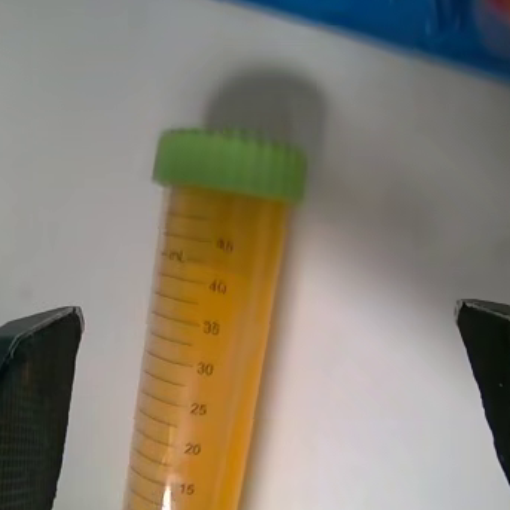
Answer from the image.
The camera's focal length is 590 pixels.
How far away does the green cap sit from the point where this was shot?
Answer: 0.125 metres.
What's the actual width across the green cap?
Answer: About 0.012 metres.
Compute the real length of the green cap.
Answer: Estimated 0.034 metres.
